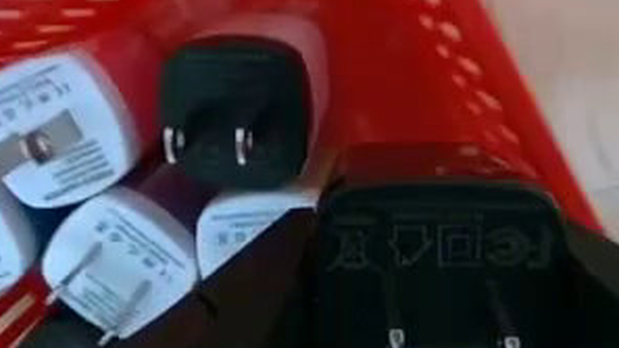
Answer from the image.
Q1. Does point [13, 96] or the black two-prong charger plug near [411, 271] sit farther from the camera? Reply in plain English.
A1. I'd go with point [13, 96].

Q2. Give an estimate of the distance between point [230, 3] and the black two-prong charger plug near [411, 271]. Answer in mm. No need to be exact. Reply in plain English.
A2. Somewhere around 95 mm.

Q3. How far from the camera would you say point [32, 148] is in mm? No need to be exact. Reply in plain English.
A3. Point [32, 148] sits about 135 mm away.

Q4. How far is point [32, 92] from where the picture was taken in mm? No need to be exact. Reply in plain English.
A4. Estimated at 132 mm.

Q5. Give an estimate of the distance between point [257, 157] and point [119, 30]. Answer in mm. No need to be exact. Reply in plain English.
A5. About 55 mm, straight-line.

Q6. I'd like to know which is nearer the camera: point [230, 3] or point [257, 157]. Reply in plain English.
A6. That's point [257, 157].

